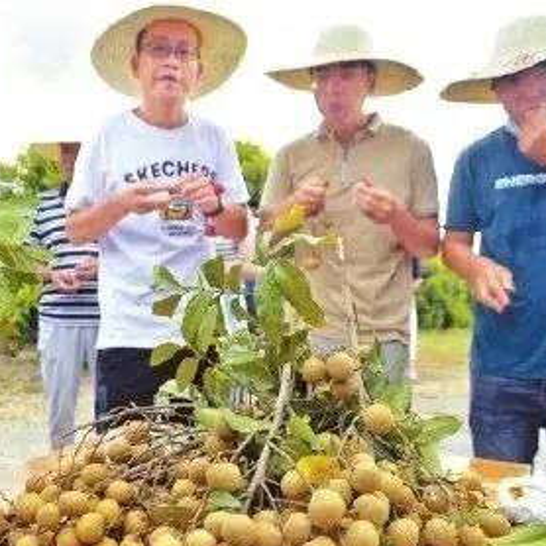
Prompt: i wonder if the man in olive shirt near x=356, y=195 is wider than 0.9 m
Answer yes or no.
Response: no

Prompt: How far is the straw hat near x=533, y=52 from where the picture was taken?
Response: approximately 2.93 m

